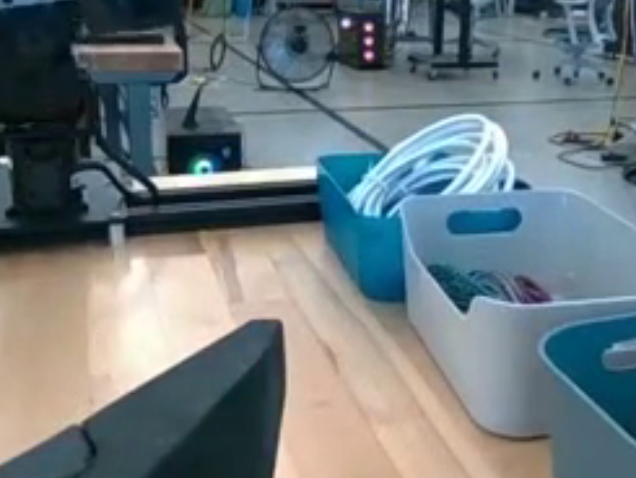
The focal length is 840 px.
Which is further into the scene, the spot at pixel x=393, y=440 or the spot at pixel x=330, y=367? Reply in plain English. The spot at pixel x=330, y=367 is deeper.
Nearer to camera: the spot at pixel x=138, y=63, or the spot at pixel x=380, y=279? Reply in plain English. The spot at pixel x=380, y=279, it seems.
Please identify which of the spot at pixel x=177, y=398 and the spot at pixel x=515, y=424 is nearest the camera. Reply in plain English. Should be the spot at pixel x=177, y=398.
